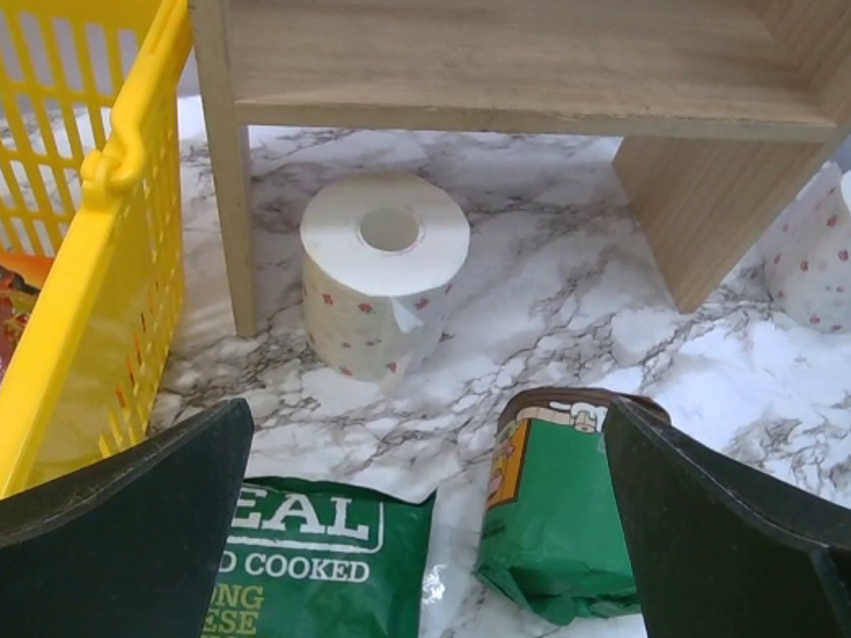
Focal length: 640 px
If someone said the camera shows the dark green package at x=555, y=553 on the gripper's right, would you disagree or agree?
agree
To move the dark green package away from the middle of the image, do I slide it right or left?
right
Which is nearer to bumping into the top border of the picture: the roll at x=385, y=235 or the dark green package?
the roll
